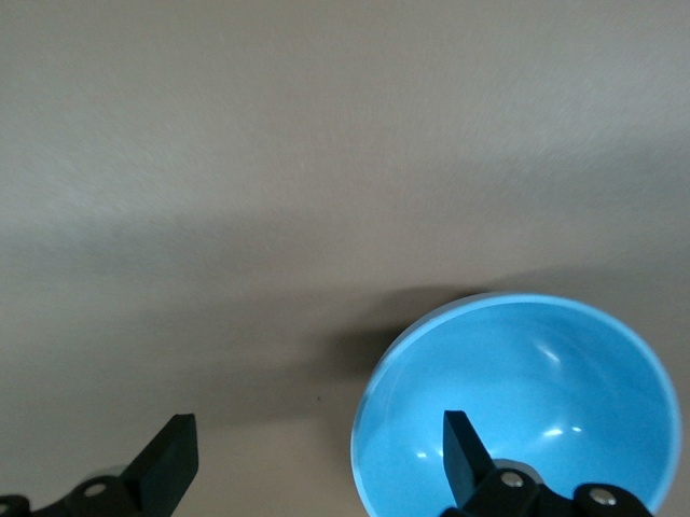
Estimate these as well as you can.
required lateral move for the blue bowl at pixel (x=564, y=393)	Right
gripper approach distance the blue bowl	1.9 inches
